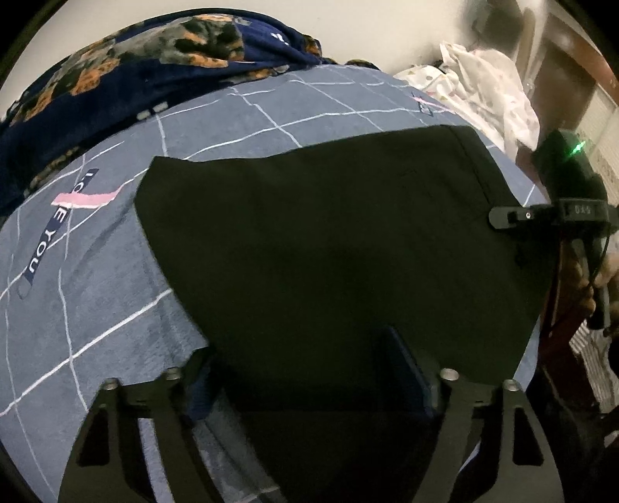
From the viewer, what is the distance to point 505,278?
0.432 feet

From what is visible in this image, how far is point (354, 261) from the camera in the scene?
12.8cm

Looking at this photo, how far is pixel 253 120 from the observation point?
0.23 metres

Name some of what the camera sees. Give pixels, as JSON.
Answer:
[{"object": "dark blue floral blanket", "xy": [147, 77]}, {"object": "blue grid bedspread", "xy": [97, 302]}]

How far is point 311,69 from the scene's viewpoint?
381mm

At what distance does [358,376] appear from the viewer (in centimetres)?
10.3

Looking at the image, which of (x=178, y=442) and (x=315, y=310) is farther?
(x=315, y=310)

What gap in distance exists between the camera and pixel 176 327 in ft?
0.39

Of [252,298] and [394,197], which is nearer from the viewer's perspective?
[252,298]

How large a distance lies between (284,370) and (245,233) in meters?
0.07

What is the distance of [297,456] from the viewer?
0.08 m

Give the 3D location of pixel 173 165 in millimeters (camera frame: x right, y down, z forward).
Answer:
(-100, -71, 143)

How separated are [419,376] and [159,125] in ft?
1.12

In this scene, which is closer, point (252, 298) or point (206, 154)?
point (252, 298)

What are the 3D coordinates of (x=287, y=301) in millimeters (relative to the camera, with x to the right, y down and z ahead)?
(-11, 20, 117)

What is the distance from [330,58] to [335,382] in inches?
29.66

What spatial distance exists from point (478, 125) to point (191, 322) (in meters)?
0.88

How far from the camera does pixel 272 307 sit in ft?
0.38
